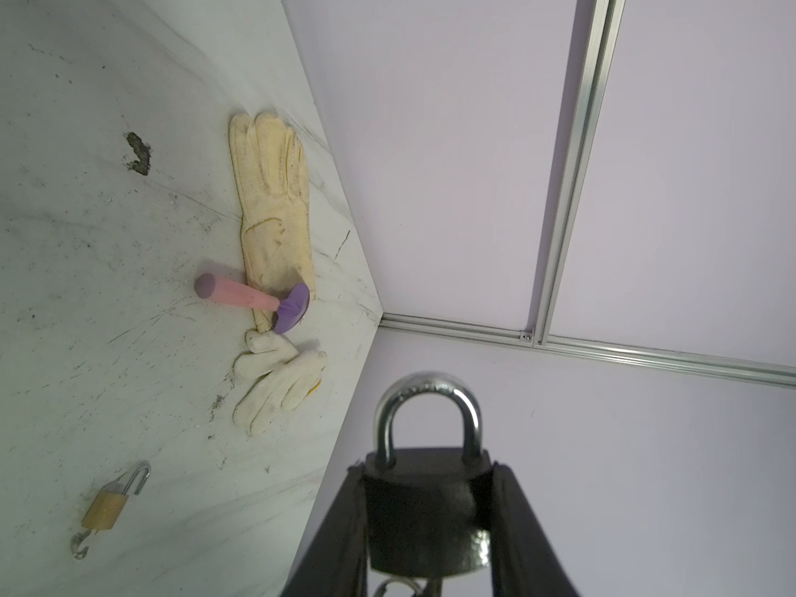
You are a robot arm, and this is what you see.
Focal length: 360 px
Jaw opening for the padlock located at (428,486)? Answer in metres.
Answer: Around 0.032 m
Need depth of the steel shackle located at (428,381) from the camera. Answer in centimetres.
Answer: Around 9.7 cm
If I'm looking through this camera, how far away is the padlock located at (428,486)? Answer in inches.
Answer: Around 3.5 in
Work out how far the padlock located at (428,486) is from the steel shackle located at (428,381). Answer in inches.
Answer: Around 0.9 in
